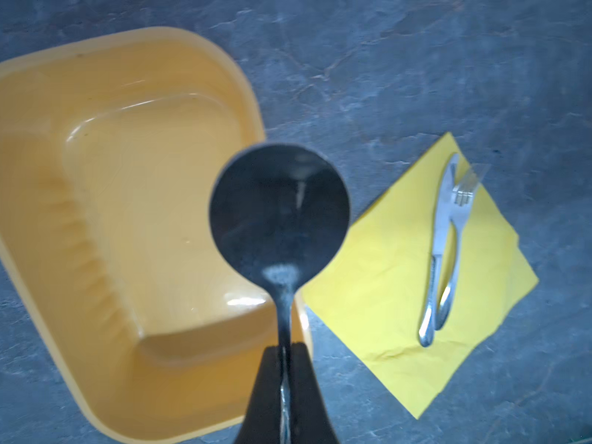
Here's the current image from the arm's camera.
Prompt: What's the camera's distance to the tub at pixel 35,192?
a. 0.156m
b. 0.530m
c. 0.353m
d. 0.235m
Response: a. 0.156m

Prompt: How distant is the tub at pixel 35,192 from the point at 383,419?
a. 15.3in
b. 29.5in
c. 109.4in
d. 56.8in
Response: a. 15.3in

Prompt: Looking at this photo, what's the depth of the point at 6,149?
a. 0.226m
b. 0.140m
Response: b. 0.140m

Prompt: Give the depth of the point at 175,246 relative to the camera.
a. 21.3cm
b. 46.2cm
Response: a. 21.3cm

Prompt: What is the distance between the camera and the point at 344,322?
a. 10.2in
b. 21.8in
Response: a. 10.2in

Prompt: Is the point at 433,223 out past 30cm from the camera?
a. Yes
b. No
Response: b. No

